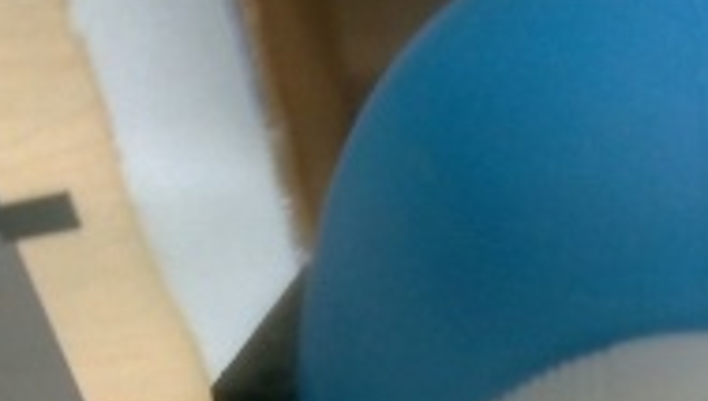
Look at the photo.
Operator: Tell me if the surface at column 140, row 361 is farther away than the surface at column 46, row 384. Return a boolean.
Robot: false
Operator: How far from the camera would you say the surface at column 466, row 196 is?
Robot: 82 millimeters
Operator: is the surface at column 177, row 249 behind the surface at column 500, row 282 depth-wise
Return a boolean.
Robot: true
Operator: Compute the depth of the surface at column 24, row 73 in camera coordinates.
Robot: 474 millimeters
